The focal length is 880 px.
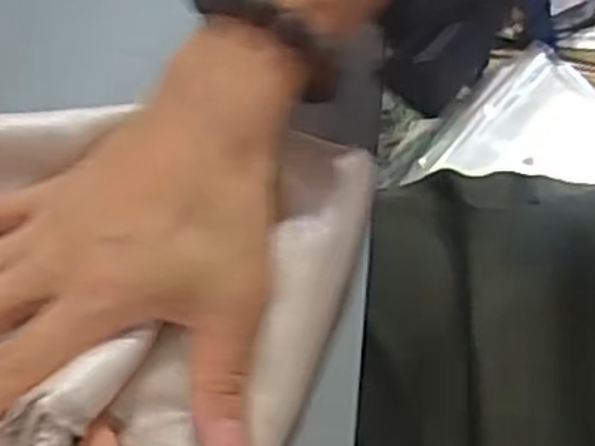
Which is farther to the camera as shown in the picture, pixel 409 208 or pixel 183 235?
pixel 409 208

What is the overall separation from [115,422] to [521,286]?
0.777ft

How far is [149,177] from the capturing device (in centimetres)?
33.1

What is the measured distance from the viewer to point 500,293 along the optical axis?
1.562 ft

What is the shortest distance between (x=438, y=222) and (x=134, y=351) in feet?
0.705

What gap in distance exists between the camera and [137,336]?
33.3cm

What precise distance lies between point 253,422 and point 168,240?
3.03 inches

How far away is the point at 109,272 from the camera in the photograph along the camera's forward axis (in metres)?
0.321

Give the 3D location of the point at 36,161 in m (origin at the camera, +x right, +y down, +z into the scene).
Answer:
(-0.112, -0.026, 0.368)

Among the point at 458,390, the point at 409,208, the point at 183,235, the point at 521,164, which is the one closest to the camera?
the point at 183,235

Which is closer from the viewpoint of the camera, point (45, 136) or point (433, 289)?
point (45, 136)

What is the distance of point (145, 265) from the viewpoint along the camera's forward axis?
12.68 inches

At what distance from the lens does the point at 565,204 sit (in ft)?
1.596

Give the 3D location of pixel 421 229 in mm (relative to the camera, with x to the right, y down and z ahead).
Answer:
(67, 3, 485)

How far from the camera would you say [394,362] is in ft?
1.486

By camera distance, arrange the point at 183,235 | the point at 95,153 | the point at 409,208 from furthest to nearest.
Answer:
the point at 409,208 > the point at 95,153 > the point at 183,235

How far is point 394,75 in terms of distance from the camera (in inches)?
14.57

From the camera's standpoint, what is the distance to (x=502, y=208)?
48.1 centimetres

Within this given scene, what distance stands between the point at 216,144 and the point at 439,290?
183 millimetres

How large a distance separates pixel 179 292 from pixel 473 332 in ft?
0.654

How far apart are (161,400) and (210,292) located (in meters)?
0.052

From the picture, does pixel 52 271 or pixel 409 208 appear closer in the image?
pixel 52 271

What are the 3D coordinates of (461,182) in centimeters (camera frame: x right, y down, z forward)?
(9.4, -2.4, 51.9)
